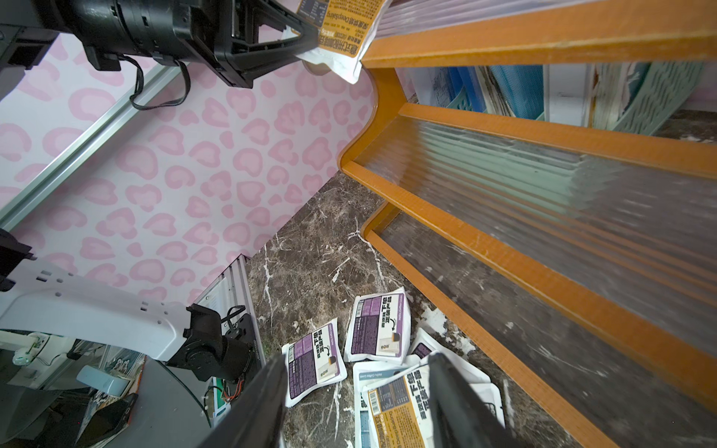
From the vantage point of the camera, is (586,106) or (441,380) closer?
(441,380)

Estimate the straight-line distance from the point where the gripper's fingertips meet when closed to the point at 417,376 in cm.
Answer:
23.5

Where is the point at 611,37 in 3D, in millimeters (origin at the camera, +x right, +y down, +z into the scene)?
(88, -60, 86)

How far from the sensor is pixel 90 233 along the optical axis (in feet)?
1.822

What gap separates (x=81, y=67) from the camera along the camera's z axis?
0.449 m

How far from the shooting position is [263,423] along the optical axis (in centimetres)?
7.2

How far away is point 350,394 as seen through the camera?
36.1cm

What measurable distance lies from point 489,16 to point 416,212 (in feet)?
0.535

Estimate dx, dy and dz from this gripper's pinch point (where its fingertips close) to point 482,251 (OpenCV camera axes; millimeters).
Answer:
(105, -29, 114)

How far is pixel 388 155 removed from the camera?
0.361 m

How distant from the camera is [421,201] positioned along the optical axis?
275mm

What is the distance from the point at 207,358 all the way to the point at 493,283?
1.463 ft

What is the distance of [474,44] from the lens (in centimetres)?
12.9

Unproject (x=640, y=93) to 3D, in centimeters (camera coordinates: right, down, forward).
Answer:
(31.5, -13.5, 27.7)

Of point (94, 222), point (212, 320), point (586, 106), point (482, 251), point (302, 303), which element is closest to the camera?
point (482, 251)

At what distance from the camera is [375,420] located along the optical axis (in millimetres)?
297

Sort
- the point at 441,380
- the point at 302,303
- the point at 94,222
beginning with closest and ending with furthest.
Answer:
the point at 441,380 → the point at 302,303 → the point at 94,222

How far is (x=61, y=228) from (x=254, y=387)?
2.448 ft

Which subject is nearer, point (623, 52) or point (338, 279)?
point (623, 52)

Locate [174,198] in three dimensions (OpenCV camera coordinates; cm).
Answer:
(-43.6, -6.0, 60.3)

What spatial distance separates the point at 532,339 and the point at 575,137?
0.206 m

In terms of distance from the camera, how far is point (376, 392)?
0.308 m

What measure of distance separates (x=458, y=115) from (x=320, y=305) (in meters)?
0.373

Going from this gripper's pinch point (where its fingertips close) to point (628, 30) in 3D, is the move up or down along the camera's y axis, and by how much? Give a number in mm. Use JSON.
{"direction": "up", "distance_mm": 111}

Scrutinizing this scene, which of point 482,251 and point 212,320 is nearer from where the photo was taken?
point 482,251

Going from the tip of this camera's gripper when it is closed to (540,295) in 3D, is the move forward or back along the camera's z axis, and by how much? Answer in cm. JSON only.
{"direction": "forward", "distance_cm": 7.9}

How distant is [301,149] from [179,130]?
279 millimetres
